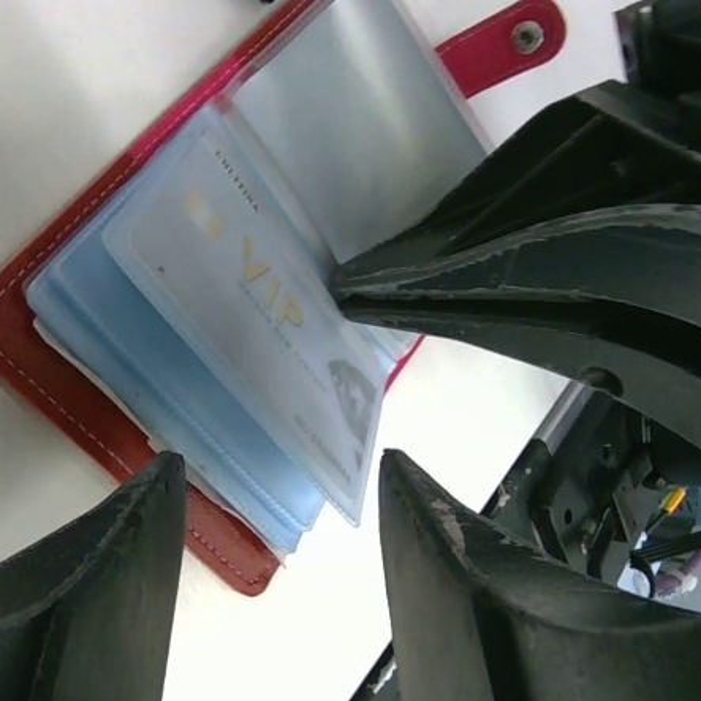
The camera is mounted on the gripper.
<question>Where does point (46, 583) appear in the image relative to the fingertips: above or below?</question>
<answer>below</answer>
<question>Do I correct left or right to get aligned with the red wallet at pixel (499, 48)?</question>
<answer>right</answer>
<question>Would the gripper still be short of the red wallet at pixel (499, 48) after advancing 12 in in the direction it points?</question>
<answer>nope</answer>
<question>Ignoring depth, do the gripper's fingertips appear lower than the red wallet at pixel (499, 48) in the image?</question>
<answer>yep</answer>
